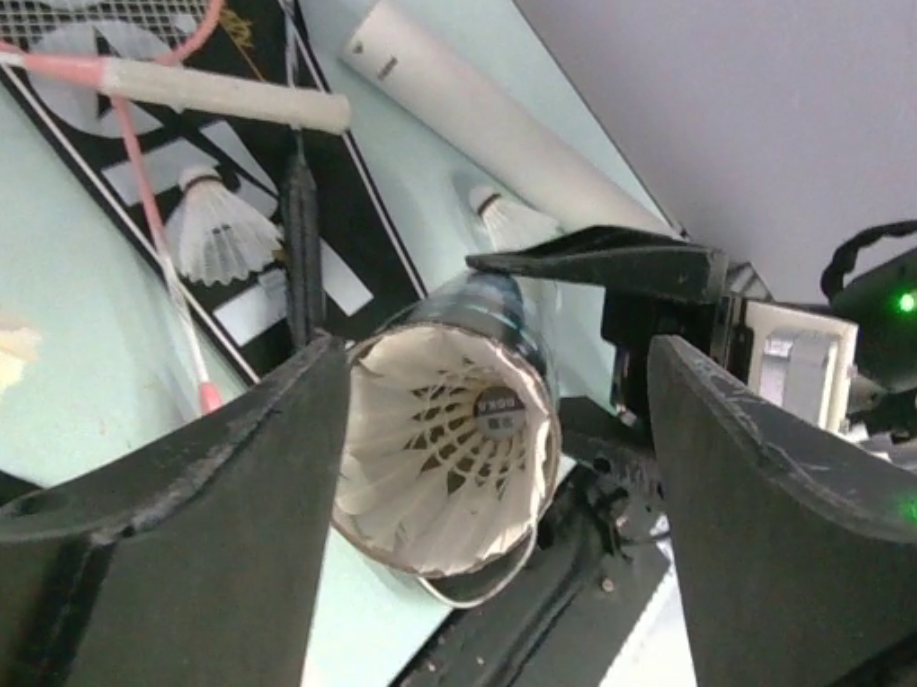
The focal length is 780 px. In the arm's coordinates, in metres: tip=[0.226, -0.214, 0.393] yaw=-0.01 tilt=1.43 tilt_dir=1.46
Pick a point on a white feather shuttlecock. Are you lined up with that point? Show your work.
White feather shuttlecock: at (450, 457)
Where the gripper would land, going straight down: (115, 572)
Gap right in the image ≈ 0.025 m
Gap up in the image ≈ -0.004 m
Image right, in the arm's axes = (cos(yaw), sin(yaw)) = (cos(-0.01), sin(-0.01)) = (1.000, -0.010)
Image up, in the arm's axes = (-sin(yaw), cos(yaw)) = (0.010, 1.000)
Move = gap right × image right + gap up × image up = 0.025 × (1.000, -0.010) + (-0.004) × (0.010, 1.000) = (0.025, -0.004) m
Target = tip + move = (0.226, -0.214) + (0.025, -0.004) = (0.251, -0.218) m
Distance to move = √(0.025² + (-0.004)²) = 0.025 m
Lined up (within 0.02 m)? 0.025 ≥ 0.02, so no
